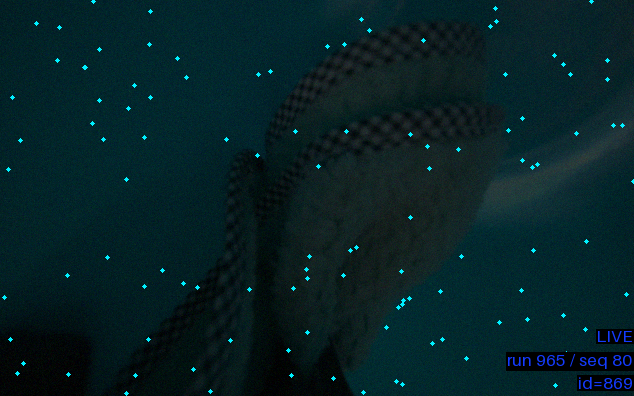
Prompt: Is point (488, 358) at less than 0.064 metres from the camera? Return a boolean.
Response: False

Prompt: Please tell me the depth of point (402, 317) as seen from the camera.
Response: 0.112 metres

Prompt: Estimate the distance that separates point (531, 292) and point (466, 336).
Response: 0.033 metres

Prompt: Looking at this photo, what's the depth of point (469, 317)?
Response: 0.106 metres

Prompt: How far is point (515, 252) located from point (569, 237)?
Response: 0.019 metres

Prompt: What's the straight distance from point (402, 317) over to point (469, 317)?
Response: 0.030 metres

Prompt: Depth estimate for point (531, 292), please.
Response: 0.099 metres

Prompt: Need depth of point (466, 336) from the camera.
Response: 0.106 metres

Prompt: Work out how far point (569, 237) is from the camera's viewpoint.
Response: 0.093 metres

